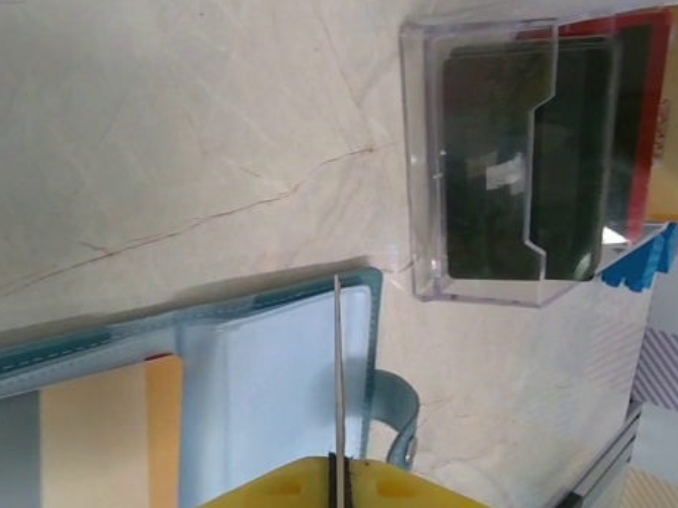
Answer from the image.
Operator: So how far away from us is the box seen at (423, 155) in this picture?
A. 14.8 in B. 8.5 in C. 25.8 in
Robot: B
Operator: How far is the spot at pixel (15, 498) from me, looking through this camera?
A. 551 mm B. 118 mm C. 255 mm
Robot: B
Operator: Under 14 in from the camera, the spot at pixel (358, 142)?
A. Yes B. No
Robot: A
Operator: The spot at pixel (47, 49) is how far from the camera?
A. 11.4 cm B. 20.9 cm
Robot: A
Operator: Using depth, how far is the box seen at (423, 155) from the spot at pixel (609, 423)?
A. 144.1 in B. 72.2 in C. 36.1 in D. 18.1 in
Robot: D
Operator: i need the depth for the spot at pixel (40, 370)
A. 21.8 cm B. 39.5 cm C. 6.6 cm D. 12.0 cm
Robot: D
